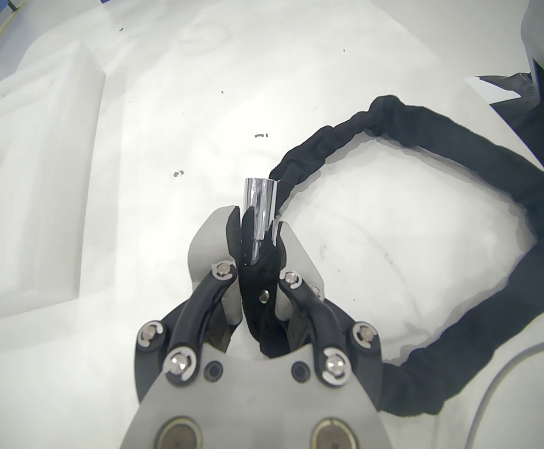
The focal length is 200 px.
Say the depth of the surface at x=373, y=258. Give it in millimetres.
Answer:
Around 128 millimetres.
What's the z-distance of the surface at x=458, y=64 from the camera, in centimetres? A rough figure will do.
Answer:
Looks like 19 centimetres.
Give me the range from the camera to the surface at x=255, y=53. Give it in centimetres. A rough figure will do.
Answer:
That's 23 centimetres.
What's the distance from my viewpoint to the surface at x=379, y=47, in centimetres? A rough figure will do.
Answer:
Estimated at 21 centimetres.
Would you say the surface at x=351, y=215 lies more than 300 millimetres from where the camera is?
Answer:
No
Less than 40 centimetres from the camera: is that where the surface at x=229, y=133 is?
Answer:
Yes
